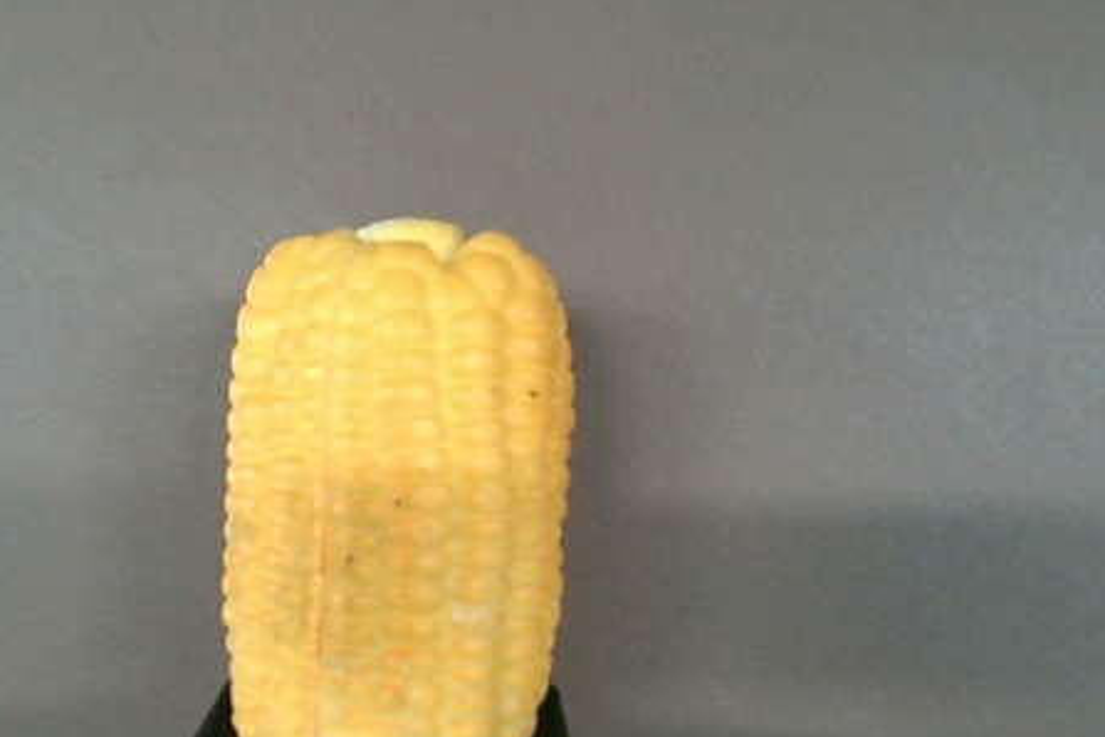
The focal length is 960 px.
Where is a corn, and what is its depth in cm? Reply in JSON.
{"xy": [399, 424], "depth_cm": 12.3}
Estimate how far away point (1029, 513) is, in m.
0.172
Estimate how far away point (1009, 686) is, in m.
0.171
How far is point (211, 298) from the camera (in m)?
0.177
